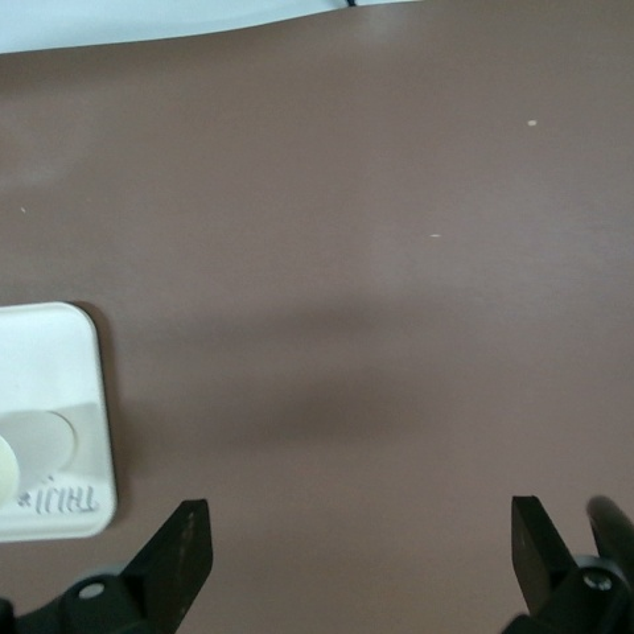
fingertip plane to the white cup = 244 mm
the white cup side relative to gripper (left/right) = Left
